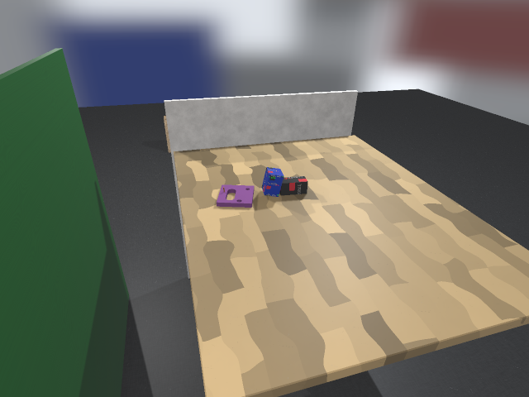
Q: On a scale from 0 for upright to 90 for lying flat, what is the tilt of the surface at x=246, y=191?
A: Approx. 89°.
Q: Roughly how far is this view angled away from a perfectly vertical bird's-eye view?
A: Approx. 59°.
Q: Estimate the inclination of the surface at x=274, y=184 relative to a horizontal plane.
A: Approx. 90°.
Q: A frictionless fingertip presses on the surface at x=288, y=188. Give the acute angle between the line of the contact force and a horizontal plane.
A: Approx. 0°.
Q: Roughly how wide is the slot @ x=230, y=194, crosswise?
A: Approx. 2.9 cm.
